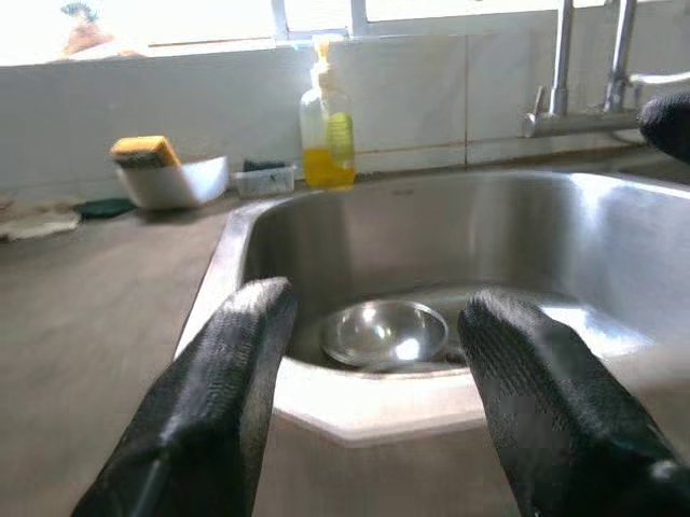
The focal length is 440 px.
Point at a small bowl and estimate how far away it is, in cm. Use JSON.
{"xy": [385, 332], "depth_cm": 54.8}
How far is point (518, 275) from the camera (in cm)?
62.8
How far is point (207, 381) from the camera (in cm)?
6.3
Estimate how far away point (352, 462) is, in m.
0.141
